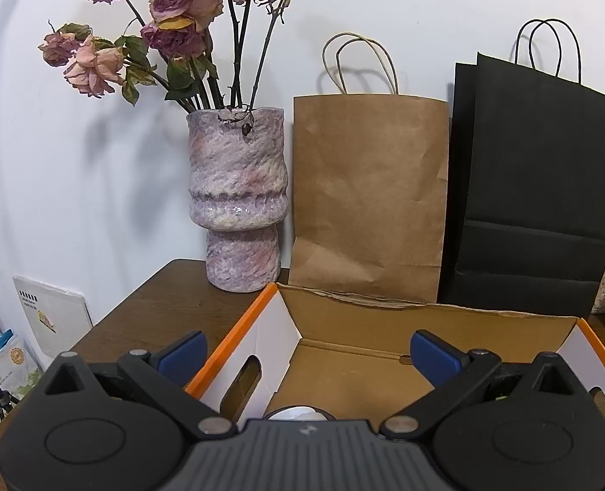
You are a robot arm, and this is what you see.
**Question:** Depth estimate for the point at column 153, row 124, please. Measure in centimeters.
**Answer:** It's about 48.3 cm away.

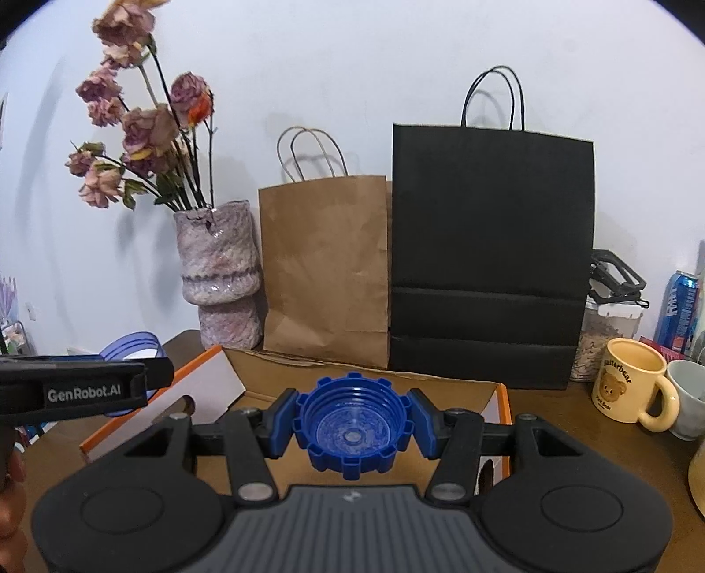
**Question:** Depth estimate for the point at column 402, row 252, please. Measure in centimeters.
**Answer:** It's about 38.1 cm away.

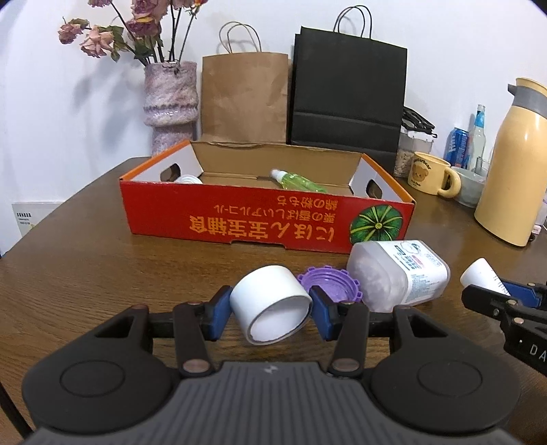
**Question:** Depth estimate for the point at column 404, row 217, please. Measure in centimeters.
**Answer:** It's about 24.5 cm away.

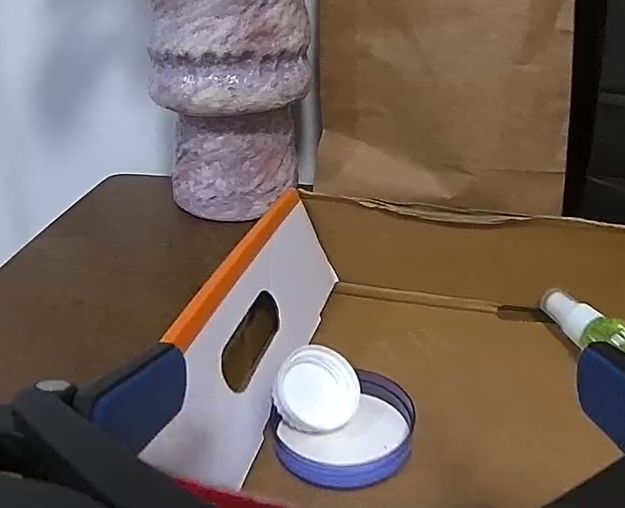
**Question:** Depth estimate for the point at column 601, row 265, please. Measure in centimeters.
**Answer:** It's about 34.5 cm away.

